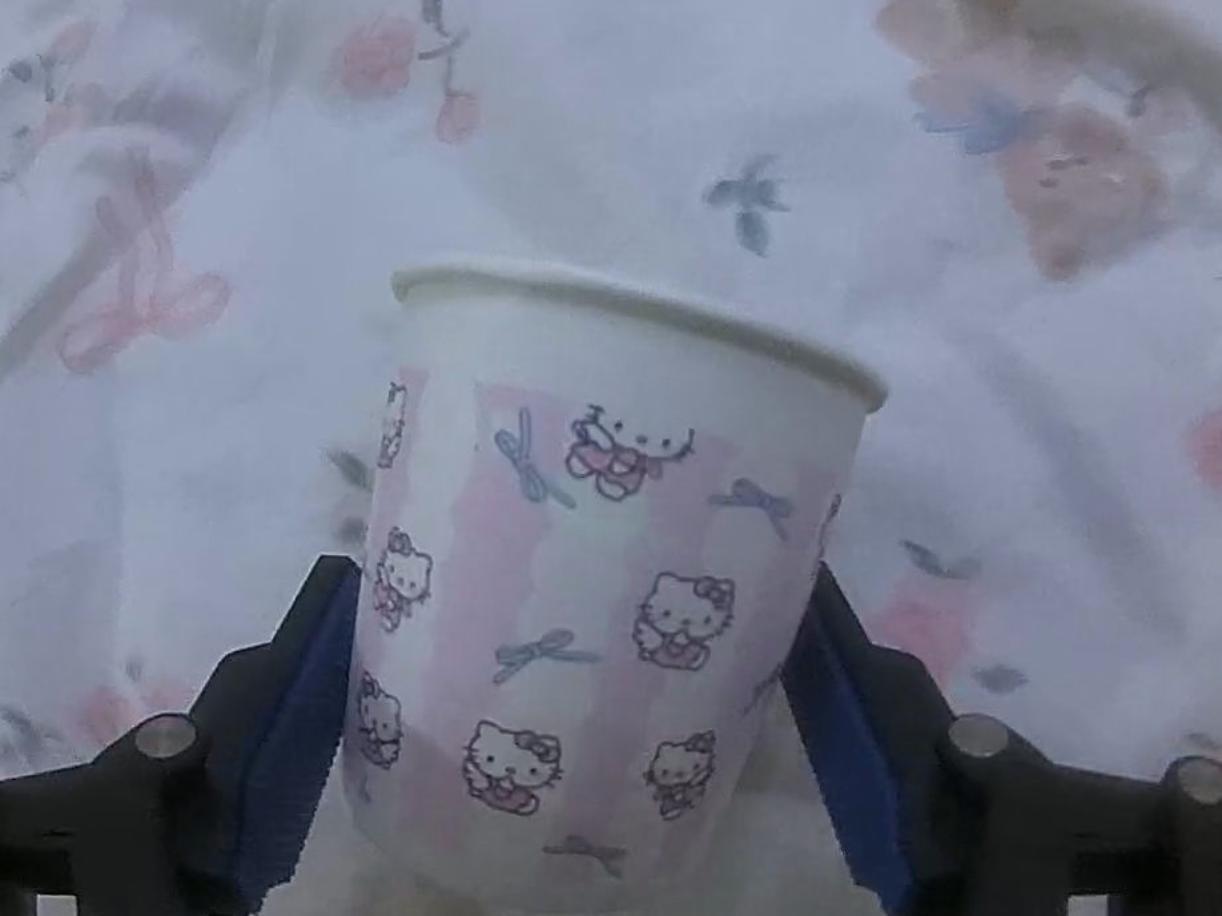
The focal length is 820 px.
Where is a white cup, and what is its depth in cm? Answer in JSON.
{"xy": [597, 590], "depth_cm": 7.7}
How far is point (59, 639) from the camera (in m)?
0.14
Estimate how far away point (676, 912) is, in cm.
12.0
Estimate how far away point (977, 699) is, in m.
0.12
